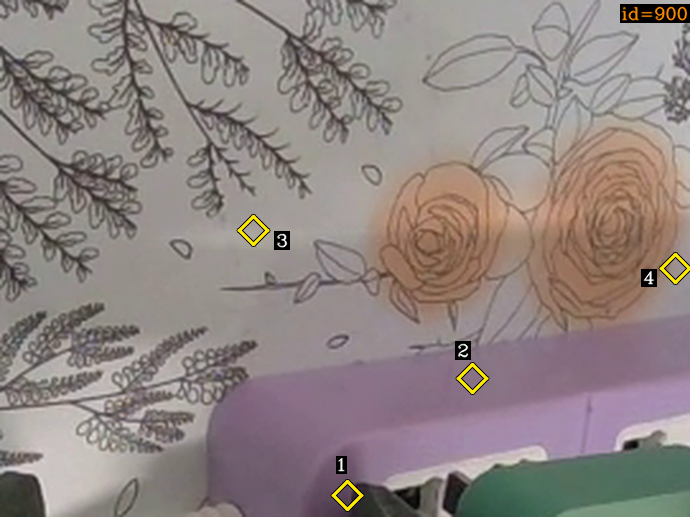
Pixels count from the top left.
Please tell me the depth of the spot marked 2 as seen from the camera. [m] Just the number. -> 0.181
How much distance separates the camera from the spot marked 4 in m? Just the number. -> 0.228
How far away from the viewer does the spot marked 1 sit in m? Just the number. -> 0.150
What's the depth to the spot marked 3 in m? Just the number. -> 0.169
